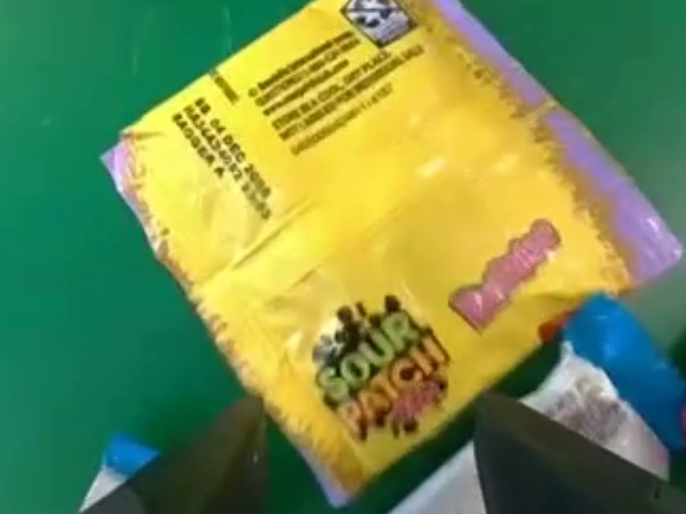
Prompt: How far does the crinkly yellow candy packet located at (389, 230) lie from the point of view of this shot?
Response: Around 12.1 cm

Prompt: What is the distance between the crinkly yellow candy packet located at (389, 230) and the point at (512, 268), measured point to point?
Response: Around 2.3 cm

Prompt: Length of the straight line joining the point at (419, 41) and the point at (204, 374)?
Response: Around 7.3 cm

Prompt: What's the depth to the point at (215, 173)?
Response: Around 12.3 cm

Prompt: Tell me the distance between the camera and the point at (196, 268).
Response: Around 12.2 cm

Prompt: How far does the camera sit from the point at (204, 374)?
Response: Around 12.7 cm

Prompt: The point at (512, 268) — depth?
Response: Around 12.2 cm

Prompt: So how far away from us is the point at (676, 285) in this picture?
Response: Around 13.3 cm

